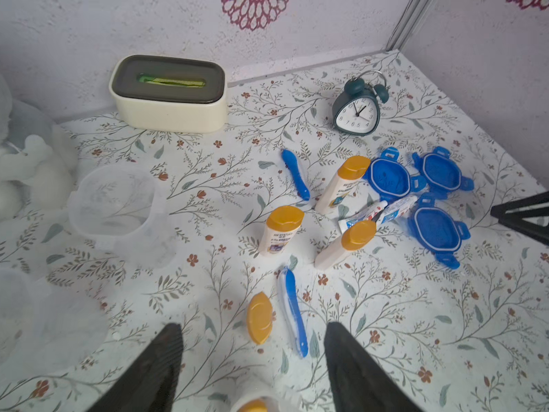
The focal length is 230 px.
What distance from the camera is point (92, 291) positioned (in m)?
0.295

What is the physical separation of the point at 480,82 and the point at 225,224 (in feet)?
2.264

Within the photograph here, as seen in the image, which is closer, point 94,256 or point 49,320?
point 49,320

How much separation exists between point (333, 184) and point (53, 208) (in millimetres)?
410

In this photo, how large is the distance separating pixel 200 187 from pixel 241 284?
16.6 cm

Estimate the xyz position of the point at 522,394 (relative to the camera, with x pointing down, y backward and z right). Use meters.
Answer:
(0.235, -0.334, 0.330)

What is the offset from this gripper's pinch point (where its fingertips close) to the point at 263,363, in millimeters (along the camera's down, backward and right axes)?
(137, -199, -8)

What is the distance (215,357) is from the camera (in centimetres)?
28.8

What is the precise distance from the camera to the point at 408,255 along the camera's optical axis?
1.295ft

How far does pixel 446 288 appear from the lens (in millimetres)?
381

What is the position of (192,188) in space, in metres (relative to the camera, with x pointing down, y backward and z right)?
(-0.027, -0.383, -0.141)

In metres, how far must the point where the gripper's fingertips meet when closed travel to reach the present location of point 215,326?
0.242

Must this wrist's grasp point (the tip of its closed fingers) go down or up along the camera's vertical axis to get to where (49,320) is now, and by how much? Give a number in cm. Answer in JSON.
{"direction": "down", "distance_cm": 4.3}

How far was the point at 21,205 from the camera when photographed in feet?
1.002

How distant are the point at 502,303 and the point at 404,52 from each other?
26.37 inches

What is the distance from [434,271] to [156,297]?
1.401 feet

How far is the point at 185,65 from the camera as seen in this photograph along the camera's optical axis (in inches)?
16.02

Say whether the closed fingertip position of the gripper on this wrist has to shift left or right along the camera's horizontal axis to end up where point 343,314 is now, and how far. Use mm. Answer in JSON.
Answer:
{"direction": "right", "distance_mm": 103}

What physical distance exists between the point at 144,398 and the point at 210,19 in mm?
521

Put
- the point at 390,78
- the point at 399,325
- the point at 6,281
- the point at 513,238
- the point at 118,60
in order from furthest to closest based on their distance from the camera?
the point at 390,78
the point at 513,238
the point at 118,60
the point at 399,325
the point at 6,281

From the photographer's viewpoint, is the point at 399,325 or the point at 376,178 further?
the point at 376,178

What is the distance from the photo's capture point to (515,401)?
328 millimetres

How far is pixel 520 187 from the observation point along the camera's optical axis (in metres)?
0.510

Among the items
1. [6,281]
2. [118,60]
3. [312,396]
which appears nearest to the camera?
[6,281]

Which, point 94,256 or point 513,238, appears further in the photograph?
point 513,238

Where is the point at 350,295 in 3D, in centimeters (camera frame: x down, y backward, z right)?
(12.4, -34.9, 11.1)

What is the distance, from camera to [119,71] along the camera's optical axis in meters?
0.374
